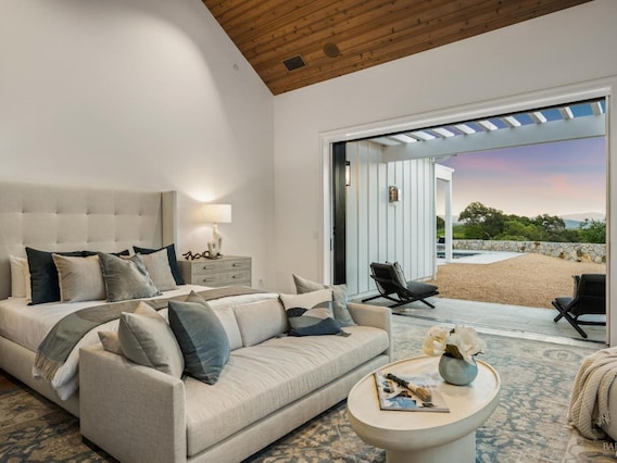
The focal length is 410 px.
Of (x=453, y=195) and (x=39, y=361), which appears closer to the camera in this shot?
(x=39, y=361)

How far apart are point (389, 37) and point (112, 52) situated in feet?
10.4

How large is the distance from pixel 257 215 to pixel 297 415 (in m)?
4.30

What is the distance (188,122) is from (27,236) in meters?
2.40

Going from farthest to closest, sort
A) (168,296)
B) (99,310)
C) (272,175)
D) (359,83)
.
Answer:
1. (272,175)
2. (359,83)
3. (168,296)
4. (99,310)

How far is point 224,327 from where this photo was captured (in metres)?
2.62

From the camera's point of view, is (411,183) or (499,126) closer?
(499,126)

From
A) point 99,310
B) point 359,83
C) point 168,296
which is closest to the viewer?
point 99,310

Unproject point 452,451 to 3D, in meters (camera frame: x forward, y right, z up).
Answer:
(1.86, 0.64, -0.99)

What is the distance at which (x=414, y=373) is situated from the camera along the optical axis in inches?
89.0

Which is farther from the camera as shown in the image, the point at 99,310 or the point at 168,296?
the point at 168,296

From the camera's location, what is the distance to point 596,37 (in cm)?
393

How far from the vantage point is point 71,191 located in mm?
3976

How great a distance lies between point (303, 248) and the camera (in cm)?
617

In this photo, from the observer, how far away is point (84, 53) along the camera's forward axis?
4191mm

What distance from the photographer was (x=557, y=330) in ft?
15.7

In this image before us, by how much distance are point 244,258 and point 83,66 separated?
111 inches

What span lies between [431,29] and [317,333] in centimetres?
370

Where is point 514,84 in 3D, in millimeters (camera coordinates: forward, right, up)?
(4354, 2141, 1535)

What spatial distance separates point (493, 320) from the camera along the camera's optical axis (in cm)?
548

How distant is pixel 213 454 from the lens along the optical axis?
1.79m

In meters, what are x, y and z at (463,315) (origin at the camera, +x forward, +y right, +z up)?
(5.78, 2.15, -1.17)

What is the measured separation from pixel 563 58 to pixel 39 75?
5.09m
